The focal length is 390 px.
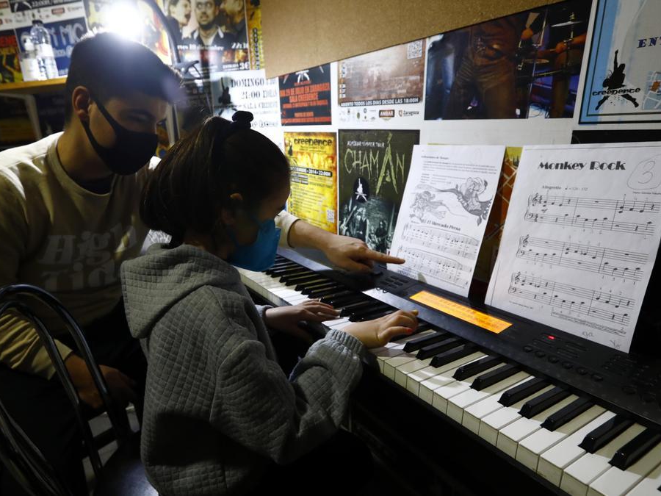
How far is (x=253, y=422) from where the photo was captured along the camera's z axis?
23.5 inches

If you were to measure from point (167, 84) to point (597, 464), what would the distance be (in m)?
1.30

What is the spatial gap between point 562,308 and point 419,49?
746mm

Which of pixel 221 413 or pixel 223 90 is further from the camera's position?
pixel 223 90

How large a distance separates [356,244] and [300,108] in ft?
2.16

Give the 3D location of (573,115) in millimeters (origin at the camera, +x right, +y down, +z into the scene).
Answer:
(489, -269, 858)

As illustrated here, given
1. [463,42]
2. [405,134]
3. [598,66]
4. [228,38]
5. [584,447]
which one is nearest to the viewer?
[584,447]

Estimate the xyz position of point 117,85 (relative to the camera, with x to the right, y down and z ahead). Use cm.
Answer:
(-59, -45, 104)

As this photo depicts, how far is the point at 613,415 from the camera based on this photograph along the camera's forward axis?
2.13ft

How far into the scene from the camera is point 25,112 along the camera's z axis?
76.8 inches

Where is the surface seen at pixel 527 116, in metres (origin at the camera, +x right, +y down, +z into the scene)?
(0.43, -0.29, 0.93)

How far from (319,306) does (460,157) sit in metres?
0.53

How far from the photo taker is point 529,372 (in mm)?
752

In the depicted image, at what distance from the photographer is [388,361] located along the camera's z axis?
0.81m

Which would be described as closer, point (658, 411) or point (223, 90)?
point (658, 411)

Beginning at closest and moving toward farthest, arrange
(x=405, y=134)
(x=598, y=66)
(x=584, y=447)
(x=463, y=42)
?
(x=584, y=447)
(x=598, y=66)
(x=463, y=42)
(x=405, y=134)

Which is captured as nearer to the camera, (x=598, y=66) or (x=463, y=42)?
(x=598, y=66)

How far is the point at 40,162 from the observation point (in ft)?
3.55

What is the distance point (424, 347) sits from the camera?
0.84 m

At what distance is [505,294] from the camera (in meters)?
0.92

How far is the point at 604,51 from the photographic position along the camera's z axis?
80cm

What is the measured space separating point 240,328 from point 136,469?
468 mm

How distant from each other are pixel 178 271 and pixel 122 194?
799 millimetres
